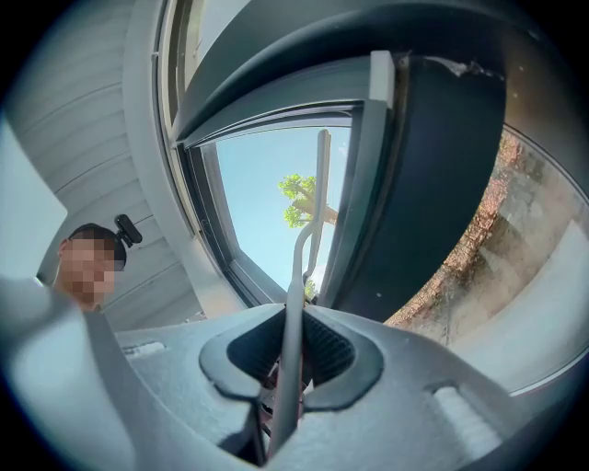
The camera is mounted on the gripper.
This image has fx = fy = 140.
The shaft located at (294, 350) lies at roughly 79 mm from the camera.
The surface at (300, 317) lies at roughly 95 mm from the camera.
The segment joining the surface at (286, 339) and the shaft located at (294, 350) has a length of 9 mm.
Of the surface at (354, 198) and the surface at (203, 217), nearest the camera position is the surface at (354, 198).
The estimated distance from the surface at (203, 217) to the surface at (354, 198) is 739 mm.
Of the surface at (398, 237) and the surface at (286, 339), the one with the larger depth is the surface at (398, 237).
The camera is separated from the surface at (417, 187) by 81 mm.
